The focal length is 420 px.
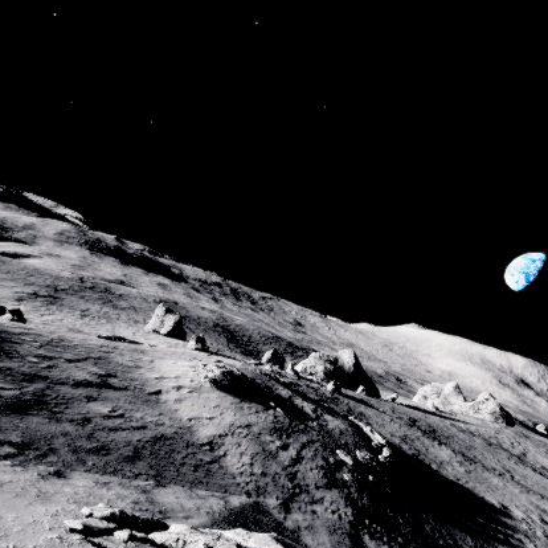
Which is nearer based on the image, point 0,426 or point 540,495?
point 0,426

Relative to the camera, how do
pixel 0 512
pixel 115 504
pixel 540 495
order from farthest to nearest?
pixel 540 495, pixel 115 504, pixel 0 512

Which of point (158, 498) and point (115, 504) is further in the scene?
point (158, 498)

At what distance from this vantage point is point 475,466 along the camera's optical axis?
3908 centimetres

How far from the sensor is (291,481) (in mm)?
16988

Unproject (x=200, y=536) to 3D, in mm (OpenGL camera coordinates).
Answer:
(-1024, -3689, -5390)

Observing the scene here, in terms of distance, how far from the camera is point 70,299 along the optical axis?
68.5 meters

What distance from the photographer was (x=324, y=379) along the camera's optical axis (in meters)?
63.3

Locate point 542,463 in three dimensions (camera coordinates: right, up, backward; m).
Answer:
(35.13, -25.40, -55.45)

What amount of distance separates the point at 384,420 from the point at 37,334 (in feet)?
113

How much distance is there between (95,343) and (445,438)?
39.6 metres

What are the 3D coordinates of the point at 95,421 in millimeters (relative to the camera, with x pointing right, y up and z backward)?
(-6140, -5130, -13577)

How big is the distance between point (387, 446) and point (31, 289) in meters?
60.5

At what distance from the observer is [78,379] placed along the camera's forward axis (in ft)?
57.1

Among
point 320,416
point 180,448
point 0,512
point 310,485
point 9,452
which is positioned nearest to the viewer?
point 0,512

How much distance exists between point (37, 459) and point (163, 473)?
399 cm

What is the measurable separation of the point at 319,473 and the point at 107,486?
491 inches

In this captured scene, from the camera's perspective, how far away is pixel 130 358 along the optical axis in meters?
26.2

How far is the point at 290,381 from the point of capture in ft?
140

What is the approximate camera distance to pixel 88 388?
16769 millimetres

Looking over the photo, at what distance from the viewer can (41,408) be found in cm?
1270

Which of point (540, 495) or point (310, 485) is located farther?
point (540, 495)

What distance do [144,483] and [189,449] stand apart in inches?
184
